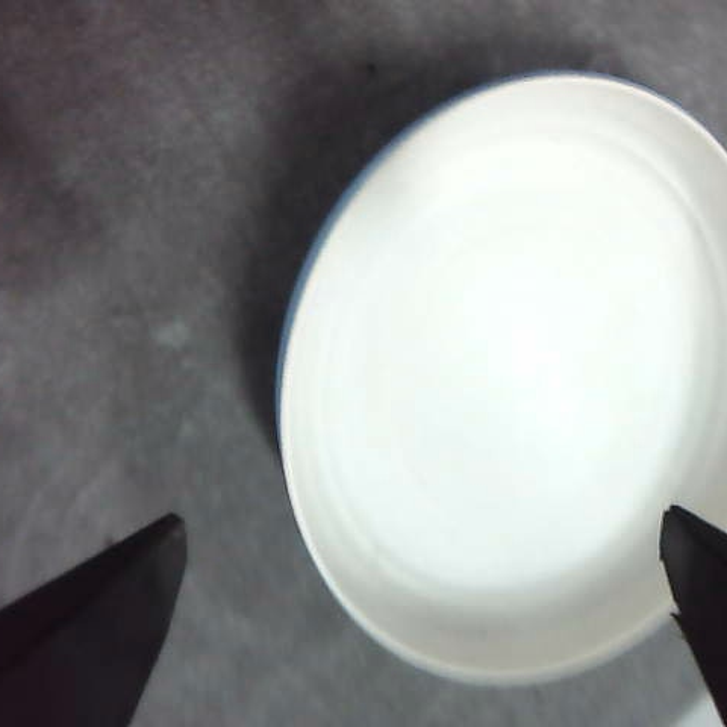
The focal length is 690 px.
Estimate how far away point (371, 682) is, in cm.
26.8
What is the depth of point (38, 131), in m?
0.19
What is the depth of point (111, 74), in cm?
19.0
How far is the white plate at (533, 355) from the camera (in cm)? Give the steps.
Physical size ≈ 20.9 cm
Edge pixels: (533, 76), (533, 679)
Size in the image = 679 - 76 = 603 px
Depth = focal length × physical size / size in the image = 690 × 20.9 / 603 = 23.9 cm
